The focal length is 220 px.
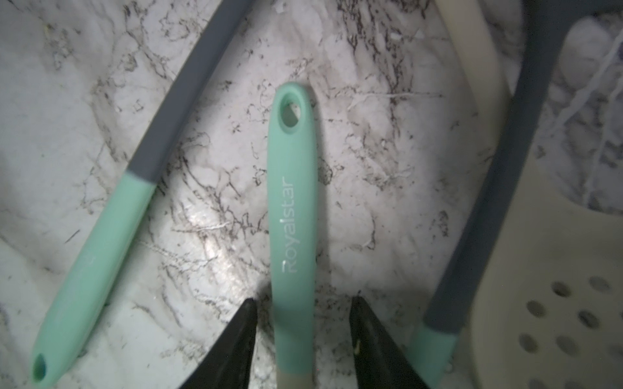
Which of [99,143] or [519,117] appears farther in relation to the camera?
[99,143]

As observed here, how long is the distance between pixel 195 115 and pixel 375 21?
8.9cm

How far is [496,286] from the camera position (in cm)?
8.9

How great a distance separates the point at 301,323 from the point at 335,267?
0.081ft

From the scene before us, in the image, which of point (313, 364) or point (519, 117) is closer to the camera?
point (519, 117)

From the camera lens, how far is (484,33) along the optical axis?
83mm

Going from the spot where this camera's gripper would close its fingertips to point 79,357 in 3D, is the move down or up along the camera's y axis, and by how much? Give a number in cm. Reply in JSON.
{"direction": "down", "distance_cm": 2.4}

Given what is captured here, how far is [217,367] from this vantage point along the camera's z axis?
0.061 metres

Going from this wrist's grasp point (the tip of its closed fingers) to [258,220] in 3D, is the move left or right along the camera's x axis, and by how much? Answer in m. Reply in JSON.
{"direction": "left", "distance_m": 0.021}

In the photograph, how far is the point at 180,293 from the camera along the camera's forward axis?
0.101 metres

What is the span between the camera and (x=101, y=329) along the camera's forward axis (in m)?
0.103

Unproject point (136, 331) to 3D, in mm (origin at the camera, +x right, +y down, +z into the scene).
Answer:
(-79, 63, 102)

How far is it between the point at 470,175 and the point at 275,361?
0.115m

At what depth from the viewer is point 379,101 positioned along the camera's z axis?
95 mm

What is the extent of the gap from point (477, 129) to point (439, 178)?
25 mm

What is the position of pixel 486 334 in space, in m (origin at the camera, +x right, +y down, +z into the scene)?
(0.076, 0.056, 0.090)

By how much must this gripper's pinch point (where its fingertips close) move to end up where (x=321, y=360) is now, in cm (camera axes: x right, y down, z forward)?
(0.7, 2.1, 0.2)

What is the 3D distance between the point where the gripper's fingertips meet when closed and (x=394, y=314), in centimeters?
3.9

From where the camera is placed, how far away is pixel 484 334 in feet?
0.296

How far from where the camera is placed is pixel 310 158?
0.278 feet

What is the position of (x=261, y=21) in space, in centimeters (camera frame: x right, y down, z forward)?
(-1.9, -7.0, 9.8)

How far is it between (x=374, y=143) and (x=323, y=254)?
0.167 ft

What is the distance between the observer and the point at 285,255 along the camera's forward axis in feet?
0.280

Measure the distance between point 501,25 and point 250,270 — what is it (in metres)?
0.146

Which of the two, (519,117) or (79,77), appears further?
(79,77)
